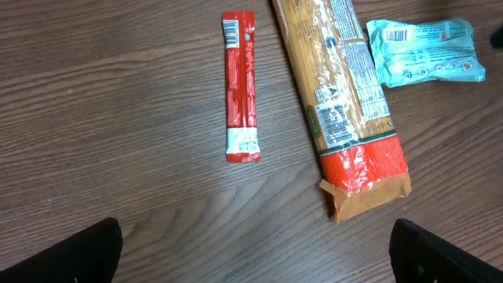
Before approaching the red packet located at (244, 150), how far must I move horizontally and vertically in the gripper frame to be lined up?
Shift 0.008 m left and 0.045 m down.
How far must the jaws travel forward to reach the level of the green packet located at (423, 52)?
Approx. 0.215 m.
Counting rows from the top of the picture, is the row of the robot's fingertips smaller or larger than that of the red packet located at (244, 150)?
The row number is larger for the robot's fingertips.
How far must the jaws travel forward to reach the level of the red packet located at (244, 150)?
Approx. 0.150 m.
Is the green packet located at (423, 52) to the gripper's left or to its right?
Right, judging by the image.
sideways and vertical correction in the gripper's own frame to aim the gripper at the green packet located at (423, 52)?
Go 0.183 m right and 0.040 m up.
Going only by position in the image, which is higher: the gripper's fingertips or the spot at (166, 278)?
The gripper's fingertips are higher in the image.
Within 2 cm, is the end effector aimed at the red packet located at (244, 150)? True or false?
false
